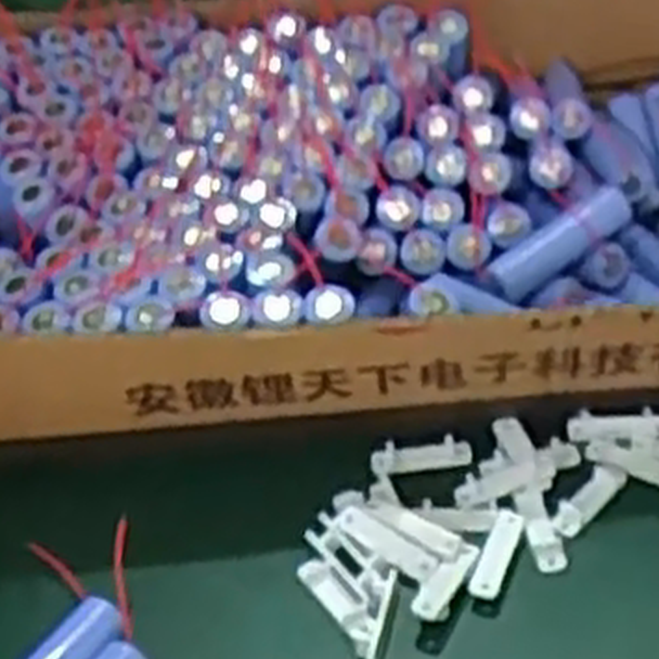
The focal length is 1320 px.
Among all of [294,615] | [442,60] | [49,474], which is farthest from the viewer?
[442,60]

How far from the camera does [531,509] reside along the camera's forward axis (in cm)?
47.1

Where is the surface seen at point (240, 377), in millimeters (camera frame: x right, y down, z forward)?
(-32, 17, 474)

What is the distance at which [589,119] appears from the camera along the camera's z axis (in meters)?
0.576

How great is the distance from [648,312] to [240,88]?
207 millimetres

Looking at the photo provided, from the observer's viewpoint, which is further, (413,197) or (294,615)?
(413,197)

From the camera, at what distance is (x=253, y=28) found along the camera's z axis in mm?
582

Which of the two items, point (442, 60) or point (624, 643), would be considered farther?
point (442, 60)

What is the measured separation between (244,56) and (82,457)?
0.623 feet

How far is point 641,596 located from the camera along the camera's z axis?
0.465 meters

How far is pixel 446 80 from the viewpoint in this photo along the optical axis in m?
0.560

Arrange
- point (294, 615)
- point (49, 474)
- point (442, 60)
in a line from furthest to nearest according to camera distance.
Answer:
1. point (442, 60)
2. point (49, 474)
3. point (294, 615)

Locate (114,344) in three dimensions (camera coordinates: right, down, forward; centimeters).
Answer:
(-7.4, 0.5, 45.9)

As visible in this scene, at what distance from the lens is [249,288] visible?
47.7cm

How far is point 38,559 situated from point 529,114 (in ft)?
0.905

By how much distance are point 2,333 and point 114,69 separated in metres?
0.157

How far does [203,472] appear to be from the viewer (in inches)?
19.58

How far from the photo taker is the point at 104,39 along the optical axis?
58.0 cm

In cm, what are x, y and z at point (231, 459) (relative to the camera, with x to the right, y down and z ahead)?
(-3.7, 4.8, 49.9)

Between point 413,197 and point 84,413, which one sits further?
point 413,197

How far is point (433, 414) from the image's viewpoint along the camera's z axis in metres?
0.497

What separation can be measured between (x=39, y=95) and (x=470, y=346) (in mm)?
222

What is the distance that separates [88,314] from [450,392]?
13.4 centimetres
